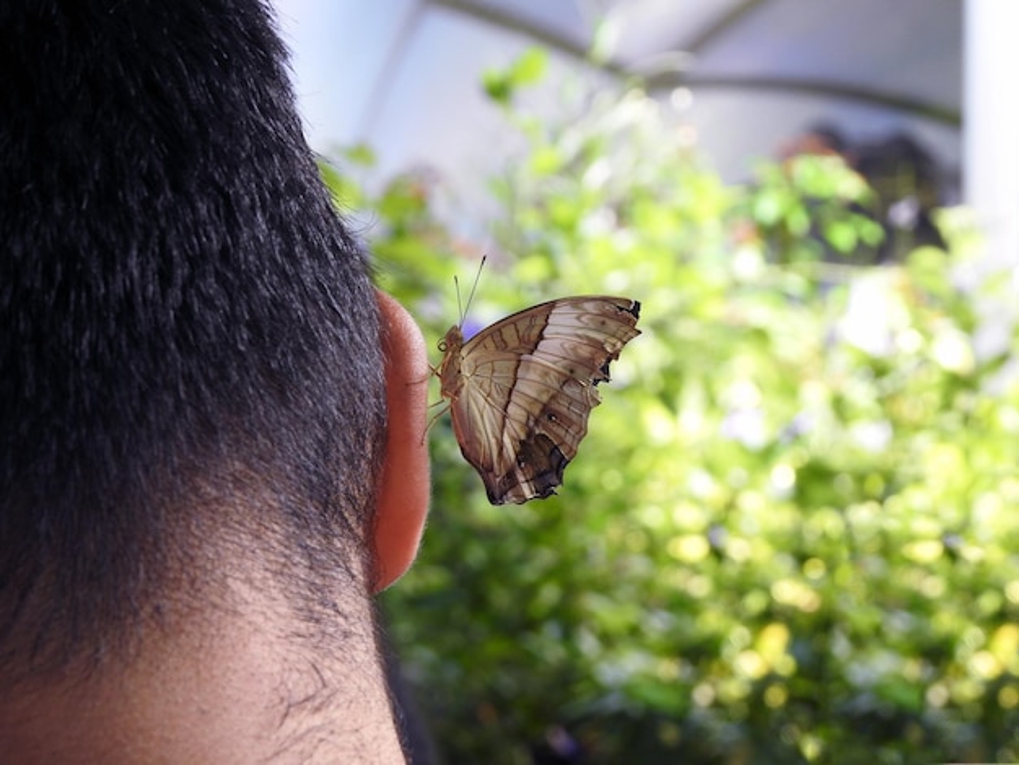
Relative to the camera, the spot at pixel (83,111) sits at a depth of 42.6 cm.
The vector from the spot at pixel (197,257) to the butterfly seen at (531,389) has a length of 8.4 cm.
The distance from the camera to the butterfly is 47.6 cm.
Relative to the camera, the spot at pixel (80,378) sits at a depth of 41.0 cm.
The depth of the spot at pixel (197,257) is 42.9 cm.
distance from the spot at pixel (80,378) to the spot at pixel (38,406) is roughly 0.9 cm
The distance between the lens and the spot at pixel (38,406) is 40.8 cm.
